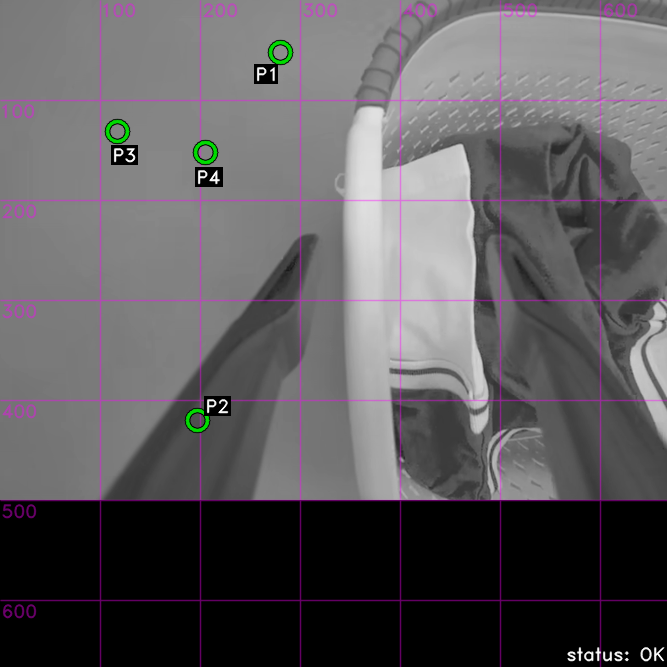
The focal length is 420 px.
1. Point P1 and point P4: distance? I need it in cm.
8.3
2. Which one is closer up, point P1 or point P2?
point P2
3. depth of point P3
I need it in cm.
26.4
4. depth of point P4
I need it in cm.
26.7
